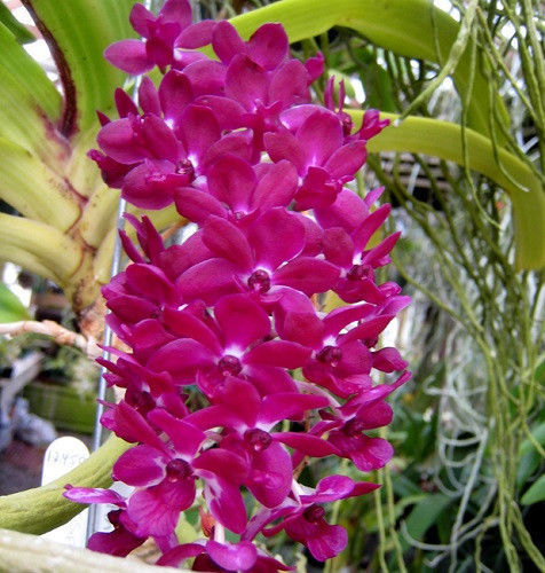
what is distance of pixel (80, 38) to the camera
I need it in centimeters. 48.0 cm
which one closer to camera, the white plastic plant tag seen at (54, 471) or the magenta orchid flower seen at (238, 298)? the magenta orchid flower
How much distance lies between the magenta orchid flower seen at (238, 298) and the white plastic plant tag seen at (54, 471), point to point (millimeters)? 190 mm
